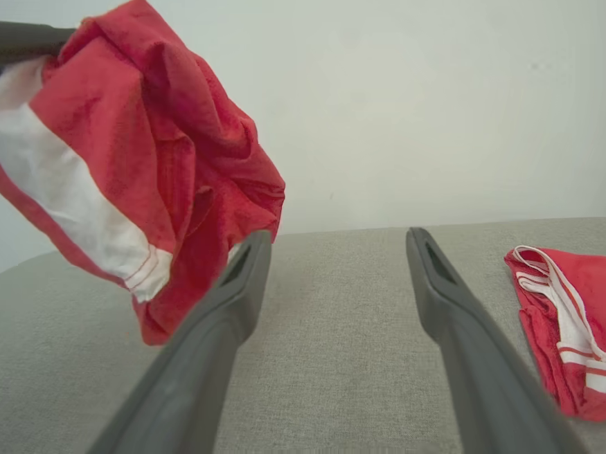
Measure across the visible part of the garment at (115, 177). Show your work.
Physical size ≈ 12.7 cm
Edges: (50, 240), (217, 80)
Apparent size = √((217 − 50)² + (240 − 80)²) = 231 px
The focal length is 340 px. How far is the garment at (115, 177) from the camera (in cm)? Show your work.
Distance = focal length × physical size ÷ apparent size = 340 × 12.7 ÷ 231 = 18.7 cm
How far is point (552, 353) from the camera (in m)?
0.246
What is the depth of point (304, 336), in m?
0.308
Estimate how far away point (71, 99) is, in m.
0.162
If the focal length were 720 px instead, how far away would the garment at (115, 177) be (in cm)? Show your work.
Distance = focal length × physical size ÷ apparent size = 720 × 12.7 ÷ 231 = 39.6 cm
